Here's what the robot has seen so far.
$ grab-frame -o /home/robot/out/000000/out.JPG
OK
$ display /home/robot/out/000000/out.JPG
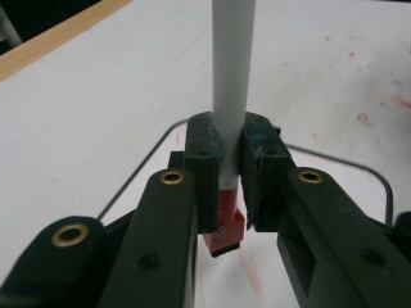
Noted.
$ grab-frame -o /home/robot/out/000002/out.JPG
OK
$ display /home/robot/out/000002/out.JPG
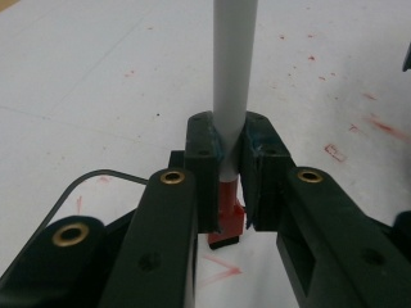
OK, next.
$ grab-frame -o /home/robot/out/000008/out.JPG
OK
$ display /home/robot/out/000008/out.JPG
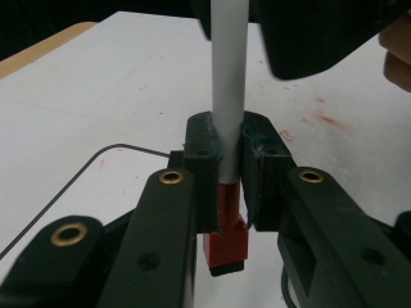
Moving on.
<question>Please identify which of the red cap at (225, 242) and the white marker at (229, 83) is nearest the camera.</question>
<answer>the white marker</answer>
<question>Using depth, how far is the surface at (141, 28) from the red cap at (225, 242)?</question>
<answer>about 0.418 meters</answer>
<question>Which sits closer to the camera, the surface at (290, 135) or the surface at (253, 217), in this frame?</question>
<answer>the surface at (253, 217)</answer>
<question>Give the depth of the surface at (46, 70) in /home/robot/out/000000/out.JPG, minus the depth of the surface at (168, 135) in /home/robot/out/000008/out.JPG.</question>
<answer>0.059 meters</answer>
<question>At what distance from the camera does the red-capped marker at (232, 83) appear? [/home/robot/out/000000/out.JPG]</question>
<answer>about 0.087 meters</answer>
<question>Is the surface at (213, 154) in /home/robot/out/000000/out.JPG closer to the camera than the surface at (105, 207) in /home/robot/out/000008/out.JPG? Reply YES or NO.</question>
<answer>YES</answer>
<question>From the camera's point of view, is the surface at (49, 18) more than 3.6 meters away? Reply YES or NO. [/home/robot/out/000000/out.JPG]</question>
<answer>NO</answer>
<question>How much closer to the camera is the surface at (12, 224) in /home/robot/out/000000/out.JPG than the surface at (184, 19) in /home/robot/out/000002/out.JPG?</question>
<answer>0.100 meters</answer>
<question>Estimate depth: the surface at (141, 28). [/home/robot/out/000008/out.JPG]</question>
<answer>about 0.437 meters</answer>
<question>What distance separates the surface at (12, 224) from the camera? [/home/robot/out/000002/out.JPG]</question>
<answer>about 0.146 meters</answer>
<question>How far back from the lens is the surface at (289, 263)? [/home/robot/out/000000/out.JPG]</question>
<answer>about 0.077 meters</answer>
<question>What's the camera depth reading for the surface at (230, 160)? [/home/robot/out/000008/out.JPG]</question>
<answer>about 0.099 meters</answer>
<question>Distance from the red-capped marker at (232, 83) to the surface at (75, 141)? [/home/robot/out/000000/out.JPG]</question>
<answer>about 0.181 meters</answer>
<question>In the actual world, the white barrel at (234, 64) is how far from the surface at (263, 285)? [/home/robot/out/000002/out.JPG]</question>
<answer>about 0.094 meters</answer>
